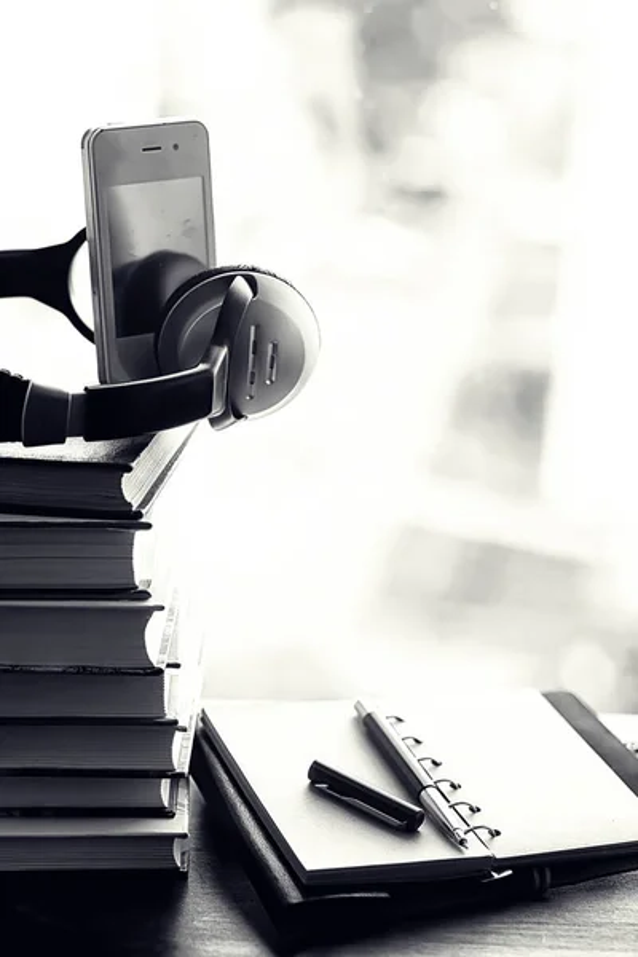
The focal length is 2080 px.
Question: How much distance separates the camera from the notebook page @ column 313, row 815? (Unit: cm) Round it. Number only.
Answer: 90

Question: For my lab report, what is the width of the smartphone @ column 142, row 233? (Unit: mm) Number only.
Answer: 58

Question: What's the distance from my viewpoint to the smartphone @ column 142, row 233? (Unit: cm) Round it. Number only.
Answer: 97

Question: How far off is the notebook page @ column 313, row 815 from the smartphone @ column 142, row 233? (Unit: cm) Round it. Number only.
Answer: 28

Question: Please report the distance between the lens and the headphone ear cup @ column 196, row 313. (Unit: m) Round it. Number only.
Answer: 0.93

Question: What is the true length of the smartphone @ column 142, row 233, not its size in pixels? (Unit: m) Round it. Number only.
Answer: 0.12

